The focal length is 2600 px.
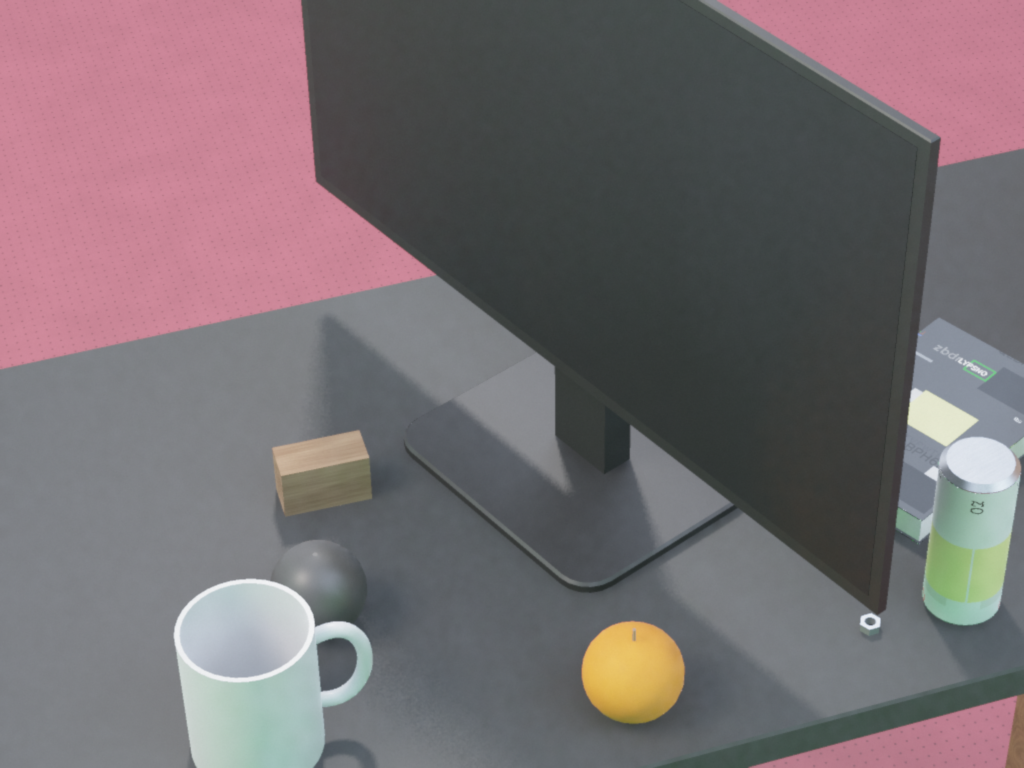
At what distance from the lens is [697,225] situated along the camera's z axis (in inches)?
64.17

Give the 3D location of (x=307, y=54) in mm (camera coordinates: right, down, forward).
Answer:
(-152, -246, 1937)

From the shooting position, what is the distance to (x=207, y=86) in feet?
12.451

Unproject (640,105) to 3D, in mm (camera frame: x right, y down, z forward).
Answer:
(80, -174, 1621)

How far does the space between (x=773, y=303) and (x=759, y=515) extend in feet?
0.602

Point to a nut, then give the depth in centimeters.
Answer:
(870, 620), 178.1 centimeters

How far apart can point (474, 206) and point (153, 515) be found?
322mm

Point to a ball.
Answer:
(324, 580)

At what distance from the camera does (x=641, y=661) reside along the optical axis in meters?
1.681

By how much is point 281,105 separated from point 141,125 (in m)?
0.203

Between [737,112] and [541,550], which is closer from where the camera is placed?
[737,112]

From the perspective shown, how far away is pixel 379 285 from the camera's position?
3.446m

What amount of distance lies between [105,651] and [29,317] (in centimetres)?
169.3

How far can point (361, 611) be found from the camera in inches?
69.58

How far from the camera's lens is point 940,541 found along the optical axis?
1739 millimetres

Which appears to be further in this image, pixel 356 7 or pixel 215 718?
pixel 356 7

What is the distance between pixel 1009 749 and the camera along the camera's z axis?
2759 millimetres

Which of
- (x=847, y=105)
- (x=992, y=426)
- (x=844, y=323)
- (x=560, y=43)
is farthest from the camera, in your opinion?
(x=992, y=426)

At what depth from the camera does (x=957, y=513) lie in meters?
1.711
